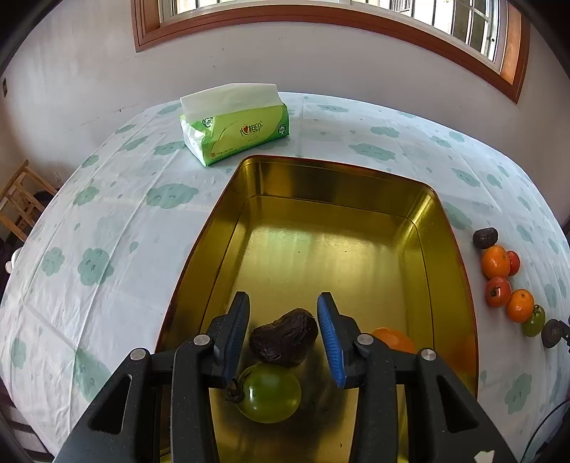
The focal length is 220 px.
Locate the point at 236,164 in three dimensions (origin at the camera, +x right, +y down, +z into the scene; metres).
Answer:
(-0.059, -0.096, 0.256)

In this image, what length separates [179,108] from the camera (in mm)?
420

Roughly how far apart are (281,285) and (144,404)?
12.6 centimetres

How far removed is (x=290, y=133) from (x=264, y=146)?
5.5 centimetres

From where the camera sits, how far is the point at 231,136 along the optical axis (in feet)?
0.792

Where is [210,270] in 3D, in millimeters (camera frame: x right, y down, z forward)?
(-52, 20, 149)

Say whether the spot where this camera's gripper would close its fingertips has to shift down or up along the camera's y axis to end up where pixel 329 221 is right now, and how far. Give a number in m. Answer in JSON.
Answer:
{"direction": "up", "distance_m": 0.054}

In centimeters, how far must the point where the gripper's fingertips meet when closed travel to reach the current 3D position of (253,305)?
3.2

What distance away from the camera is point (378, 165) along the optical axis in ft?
0.861

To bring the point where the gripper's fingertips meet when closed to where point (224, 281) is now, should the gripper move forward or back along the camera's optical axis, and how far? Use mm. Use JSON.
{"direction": "forward", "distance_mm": 31}

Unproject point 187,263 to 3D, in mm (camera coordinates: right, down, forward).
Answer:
(-53, 12, 114)

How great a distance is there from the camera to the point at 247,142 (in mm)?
259

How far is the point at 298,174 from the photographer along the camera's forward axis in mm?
188

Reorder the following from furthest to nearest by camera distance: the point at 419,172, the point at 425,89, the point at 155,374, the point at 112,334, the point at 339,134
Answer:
the point at 425,89 → the point at 339,134 → the point at 419,172 → the point at 112,334 → the point at 155,374

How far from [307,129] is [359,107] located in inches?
8.12

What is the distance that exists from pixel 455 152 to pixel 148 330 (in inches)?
22.15

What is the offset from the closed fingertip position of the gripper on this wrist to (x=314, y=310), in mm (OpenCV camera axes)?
(22, 14, 20)

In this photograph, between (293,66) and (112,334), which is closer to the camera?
(112,334)

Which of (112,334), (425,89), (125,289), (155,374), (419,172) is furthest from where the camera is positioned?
(425,89)

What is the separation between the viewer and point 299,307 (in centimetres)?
15.2

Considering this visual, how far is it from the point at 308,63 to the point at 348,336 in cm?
76.2

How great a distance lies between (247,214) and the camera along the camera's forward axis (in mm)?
201

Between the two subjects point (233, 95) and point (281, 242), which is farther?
point (233, 95)

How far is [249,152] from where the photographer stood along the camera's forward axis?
0.896 feet

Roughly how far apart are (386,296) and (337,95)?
2.321ft

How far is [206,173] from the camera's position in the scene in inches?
9.71

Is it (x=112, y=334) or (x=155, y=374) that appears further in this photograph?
(x=112, y=334)
